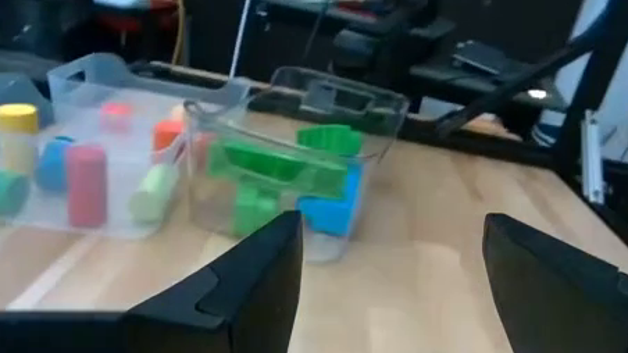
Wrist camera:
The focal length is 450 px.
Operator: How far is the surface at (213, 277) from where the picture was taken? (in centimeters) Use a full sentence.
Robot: From the lens, the surface at (213, 277) is about 7.3 centimeters away.
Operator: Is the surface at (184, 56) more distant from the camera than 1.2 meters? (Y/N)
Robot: Y
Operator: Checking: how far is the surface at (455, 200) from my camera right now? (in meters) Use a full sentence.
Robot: The camera is separated from the surface at (455, 200) by 0.555 meters.
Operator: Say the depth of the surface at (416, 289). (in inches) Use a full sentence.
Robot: Along the camera's viewing axis, the surface at (416, 289) is 15.1 inches out.
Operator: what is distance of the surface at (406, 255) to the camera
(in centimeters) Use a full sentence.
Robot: The distance from the camera to the surface at (406, 255) is 42.6 centimeters.
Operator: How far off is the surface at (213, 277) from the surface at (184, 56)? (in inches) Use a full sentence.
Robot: In the real scene, the surface at (184, 56) and the surface at (213, 277) are separated by 101.5 inches, point to point.
